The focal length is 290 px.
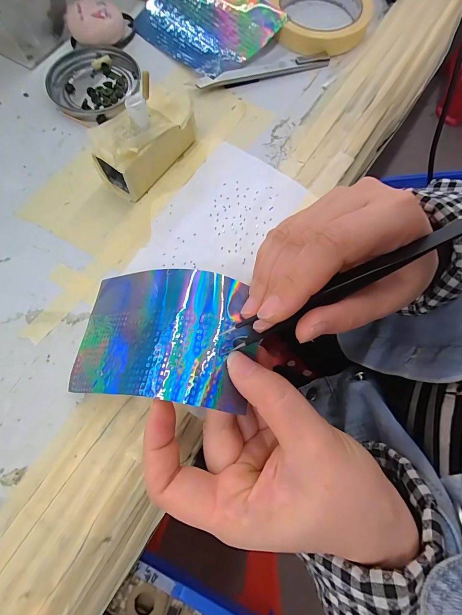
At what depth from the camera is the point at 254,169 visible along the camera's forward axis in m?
0.238

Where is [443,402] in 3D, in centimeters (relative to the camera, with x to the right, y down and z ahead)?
(14.6, 6.5, 20.0)

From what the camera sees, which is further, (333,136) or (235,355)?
(333,136)

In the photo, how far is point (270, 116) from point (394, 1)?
0.664ft

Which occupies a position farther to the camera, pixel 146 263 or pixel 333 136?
pixel 333 136

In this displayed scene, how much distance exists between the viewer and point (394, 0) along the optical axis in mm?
299

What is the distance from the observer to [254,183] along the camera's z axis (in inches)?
9.18

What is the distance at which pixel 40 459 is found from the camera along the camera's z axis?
173 mm

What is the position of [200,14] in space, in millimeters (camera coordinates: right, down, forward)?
(-29, -283, 281)

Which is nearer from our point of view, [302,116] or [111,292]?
[111,292]

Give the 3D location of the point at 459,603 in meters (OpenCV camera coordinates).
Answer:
(0.092, 0.119, 0.117)

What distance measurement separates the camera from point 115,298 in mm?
190

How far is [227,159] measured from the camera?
0.242 meters

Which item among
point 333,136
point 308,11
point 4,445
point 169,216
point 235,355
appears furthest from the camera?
point 308,11

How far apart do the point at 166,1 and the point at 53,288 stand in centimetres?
30.5

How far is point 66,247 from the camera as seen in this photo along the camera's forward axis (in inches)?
8.47

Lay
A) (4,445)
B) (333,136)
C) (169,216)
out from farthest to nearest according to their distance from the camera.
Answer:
(333,136) → (169,216) → (4,445)

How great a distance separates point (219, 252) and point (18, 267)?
14.6 cm

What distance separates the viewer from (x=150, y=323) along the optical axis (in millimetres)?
163

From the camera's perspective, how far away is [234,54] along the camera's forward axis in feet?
0.879

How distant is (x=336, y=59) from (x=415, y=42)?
0.255 feet

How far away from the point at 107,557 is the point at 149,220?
21.3 centimetres

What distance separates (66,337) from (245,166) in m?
0.189
